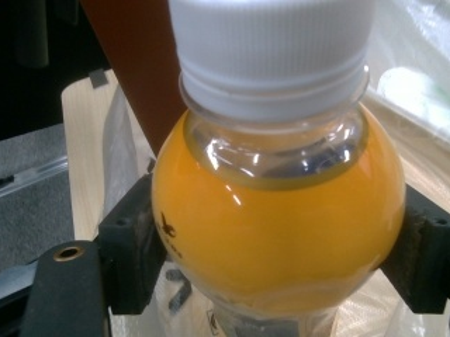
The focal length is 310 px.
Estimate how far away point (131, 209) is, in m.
0.076
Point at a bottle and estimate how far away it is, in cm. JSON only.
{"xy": [279, 180], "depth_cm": 5.9}
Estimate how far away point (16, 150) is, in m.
1.374
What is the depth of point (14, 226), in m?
1.105
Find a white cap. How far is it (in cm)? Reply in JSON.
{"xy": [270, 52], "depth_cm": 4.8}
